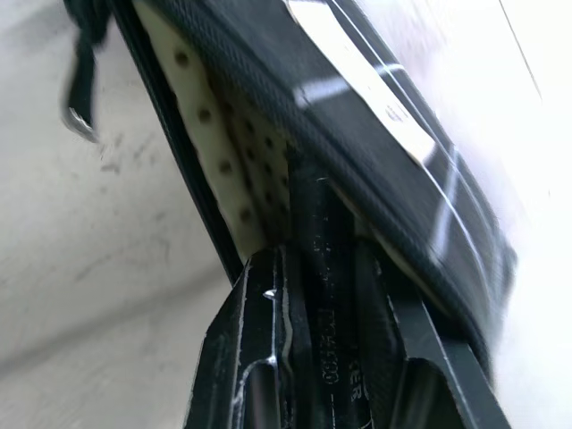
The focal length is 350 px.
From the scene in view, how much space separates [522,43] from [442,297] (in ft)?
0.501

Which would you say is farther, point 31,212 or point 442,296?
point 31,212

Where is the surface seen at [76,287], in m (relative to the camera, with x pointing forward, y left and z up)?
(0.147, 0.087, -0.031)

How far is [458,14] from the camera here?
15.3cm

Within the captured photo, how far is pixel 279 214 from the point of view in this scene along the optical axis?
0.317ft

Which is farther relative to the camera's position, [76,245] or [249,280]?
[76,245]

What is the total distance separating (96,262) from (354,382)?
0.393ft

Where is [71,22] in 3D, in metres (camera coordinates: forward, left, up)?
(0.138, 0.084, 0.076)

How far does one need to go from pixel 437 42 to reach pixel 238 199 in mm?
121

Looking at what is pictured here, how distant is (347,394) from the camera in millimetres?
72

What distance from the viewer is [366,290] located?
7.2 centimetres

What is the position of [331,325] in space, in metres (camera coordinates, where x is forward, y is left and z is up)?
(0.077, -0.011, -0.024)

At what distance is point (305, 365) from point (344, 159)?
0.134 feet

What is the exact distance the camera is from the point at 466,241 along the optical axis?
2.76 inches

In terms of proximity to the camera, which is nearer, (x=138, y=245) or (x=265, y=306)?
(x=265, y=306)

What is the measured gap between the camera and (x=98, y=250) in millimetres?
147

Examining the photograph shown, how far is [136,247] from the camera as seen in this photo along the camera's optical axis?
0.486ft

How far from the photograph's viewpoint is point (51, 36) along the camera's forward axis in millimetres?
139

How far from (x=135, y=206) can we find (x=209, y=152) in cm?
6.9

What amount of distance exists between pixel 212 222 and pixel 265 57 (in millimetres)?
49

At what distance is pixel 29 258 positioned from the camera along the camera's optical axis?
145mm
